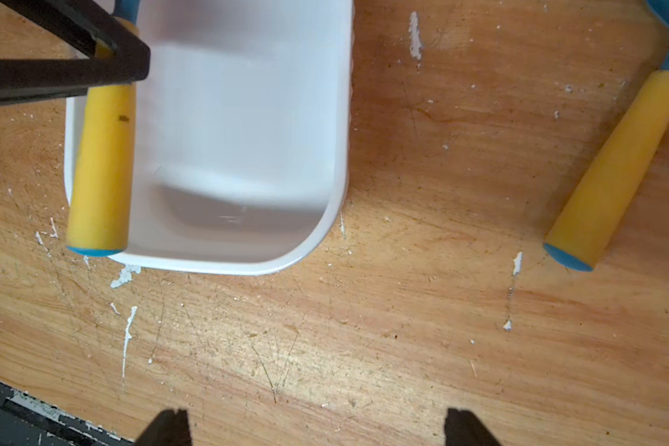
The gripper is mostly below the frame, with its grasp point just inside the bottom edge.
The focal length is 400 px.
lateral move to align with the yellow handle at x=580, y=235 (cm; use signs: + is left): -12.9
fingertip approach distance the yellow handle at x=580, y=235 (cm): 11.4
